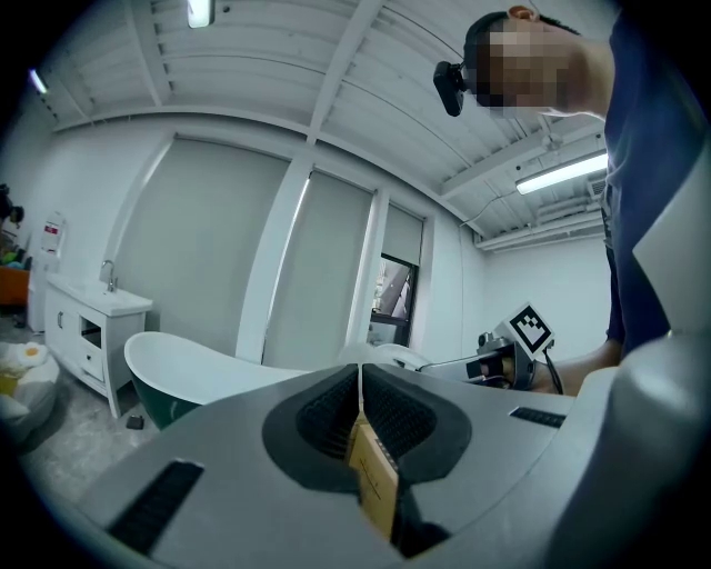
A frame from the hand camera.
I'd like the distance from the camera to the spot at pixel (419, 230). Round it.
Around 2.3 m
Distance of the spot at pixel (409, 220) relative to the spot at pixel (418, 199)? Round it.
Around 0.3 m
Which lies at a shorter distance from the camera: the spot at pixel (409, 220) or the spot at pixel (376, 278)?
The spot at pixel (376, 278)
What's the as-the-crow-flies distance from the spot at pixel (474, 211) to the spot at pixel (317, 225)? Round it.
Around 2.4 m
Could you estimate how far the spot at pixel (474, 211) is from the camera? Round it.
Around 2.2 m
